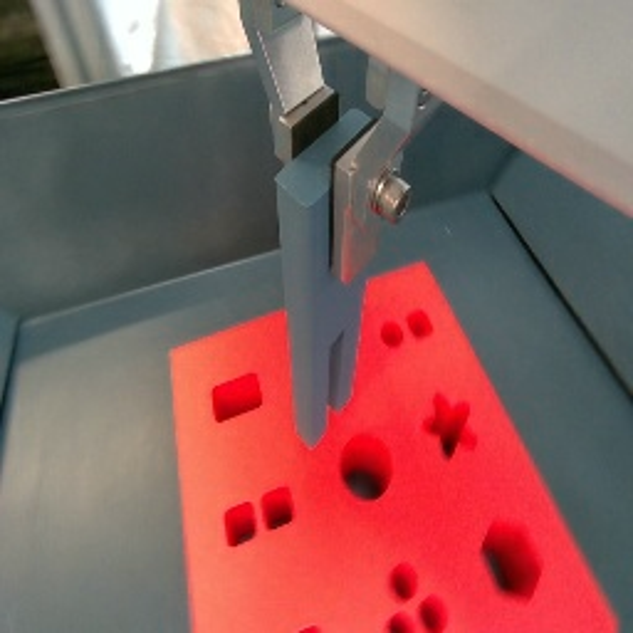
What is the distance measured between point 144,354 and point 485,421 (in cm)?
30.0

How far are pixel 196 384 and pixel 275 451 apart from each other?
7.5 cm

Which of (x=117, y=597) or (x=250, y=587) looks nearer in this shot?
(x=250, y=587)

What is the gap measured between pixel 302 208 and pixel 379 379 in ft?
0.632

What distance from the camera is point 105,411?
339 millimetres

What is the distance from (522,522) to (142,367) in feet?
1.055

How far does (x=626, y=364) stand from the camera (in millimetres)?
339

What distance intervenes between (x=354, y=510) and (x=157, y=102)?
11.50 inches

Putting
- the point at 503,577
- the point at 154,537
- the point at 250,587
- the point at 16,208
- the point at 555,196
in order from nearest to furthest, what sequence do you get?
the point at 250,587 → the point at 503,577 → the point at 154,537 → the point at 16,208 → the point at 555,196

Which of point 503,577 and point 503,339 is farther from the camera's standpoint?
point 503,339

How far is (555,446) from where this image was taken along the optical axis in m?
0.319

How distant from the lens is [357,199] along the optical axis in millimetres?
122

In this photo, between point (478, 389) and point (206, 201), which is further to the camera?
point (206, 201)

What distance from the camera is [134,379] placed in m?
0.354

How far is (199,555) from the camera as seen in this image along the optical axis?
0.777 feet

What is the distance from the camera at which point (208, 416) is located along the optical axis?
281 millimetres

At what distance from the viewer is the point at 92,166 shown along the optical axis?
338mm

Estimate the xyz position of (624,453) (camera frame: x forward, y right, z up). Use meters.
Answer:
(0.315, 0.259, -0.085)

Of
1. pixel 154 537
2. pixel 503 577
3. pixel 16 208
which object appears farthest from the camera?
pixel 16 208

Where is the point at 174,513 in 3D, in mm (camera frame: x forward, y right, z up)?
(298, -105, -115)

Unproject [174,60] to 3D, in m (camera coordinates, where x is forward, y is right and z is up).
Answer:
(0.423, -0.149, 0.212)

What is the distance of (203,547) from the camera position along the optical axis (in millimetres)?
239

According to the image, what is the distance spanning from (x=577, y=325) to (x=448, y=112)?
0.684 feet
